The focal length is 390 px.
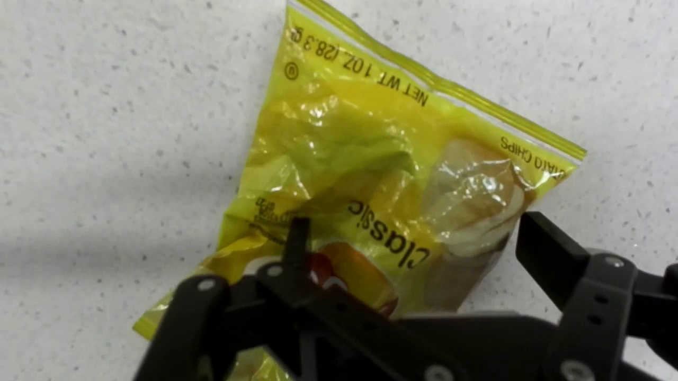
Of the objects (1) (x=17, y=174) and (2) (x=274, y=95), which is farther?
(1) (x=17, y=174)

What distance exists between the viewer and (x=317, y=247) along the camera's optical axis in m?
0.153

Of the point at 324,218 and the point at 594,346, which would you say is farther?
the point at 324,218

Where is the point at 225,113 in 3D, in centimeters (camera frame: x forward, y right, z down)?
(16.2, -4.9, -3.2)

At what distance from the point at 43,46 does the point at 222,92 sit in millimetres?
73

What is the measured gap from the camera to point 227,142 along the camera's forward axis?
166 millimetres

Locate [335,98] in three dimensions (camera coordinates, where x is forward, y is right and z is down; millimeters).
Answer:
(142, -2, -34)

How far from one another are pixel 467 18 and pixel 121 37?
13.8 cm

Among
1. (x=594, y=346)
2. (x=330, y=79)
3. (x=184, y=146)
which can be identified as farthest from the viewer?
(x=184, y=146)

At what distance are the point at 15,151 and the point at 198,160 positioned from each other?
79 mm

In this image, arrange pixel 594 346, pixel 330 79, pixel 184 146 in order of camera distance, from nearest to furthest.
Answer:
pixel 594 346, pixel 330 79, pixel 184 146

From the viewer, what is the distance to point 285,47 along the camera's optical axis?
143 mm

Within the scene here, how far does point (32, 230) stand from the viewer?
0.177 meters

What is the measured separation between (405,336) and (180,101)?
0.435 feet

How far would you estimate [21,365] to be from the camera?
197 millimetres

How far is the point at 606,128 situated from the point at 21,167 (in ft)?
0.828

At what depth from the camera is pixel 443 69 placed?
158 mm

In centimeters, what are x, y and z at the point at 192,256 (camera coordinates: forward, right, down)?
(17.9, -6.9, 3.1)

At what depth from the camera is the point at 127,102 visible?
6.37 inches

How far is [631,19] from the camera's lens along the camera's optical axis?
0.154 meters

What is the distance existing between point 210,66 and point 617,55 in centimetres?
16.5

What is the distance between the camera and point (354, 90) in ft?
0.468
